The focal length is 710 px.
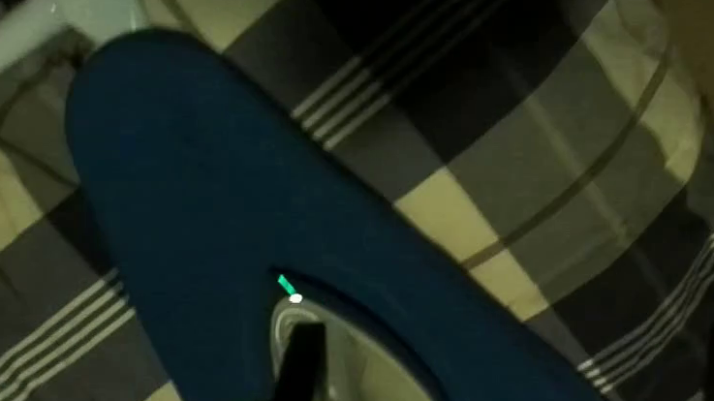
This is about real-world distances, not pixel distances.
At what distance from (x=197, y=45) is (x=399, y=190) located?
17.3cm

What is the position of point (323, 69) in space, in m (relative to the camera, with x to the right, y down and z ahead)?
(-0.023, -0.090, 0.503)

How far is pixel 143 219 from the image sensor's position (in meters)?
0.52

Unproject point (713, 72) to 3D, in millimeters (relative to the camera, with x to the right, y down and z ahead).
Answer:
(628, -225, 1248)

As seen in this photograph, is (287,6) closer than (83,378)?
Yes

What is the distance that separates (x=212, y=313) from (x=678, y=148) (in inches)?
15.45

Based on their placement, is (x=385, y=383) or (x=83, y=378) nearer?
(x=385, y=383)

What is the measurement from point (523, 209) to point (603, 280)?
0.09 meters

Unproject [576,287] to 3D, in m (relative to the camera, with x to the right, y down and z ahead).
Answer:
(0.171, 0.067, 0.541)

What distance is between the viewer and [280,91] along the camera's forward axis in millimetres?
507

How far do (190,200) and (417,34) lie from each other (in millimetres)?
197

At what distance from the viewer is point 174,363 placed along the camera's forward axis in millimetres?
552

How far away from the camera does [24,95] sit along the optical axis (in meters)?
0.53

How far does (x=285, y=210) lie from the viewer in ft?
1.68

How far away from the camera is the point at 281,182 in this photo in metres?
0.51

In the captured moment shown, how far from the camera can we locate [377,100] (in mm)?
505

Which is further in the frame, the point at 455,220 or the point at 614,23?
the point at 614,23

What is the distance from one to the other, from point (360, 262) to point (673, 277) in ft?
0.82

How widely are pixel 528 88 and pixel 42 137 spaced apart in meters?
0.35

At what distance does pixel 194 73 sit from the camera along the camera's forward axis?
49.5 centimetres

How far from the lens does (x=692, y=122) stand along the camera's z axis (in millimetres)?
586
